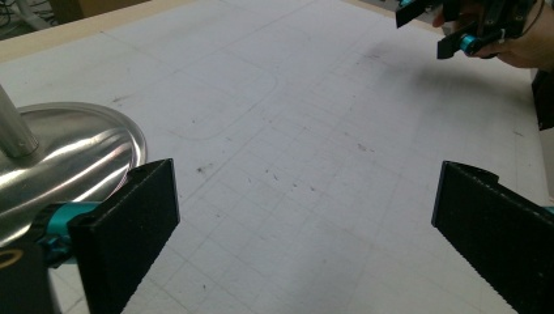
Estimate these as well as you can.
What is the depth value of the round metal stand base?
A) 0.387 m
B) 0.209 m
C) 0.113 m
B)
